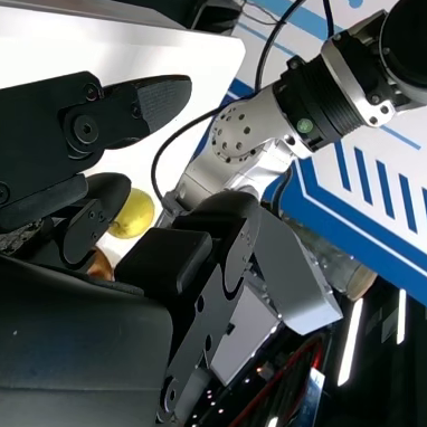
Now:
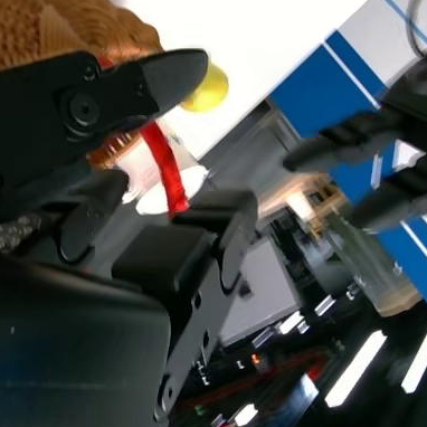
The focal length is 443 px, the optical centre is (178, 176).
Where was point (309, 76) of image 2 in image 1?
hidden
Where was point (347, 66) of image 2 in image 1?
hidden
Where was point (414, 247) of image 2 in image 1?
[358, 236]
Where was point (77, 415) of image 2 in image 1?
on the gripper
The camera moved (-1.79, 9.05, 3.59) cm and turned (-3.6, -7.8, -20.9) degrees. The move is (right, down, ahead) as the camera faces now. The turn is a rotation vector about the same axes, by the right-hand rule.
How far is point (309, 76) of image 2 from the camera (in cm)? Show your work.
In image 1: hidden, so can't triangulate
Depth ≈ 111.9 cm
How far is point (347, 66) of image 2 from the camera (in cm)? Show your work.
In image 1: hidden, so can't triangulate
Depth ≈ 105.5 cm
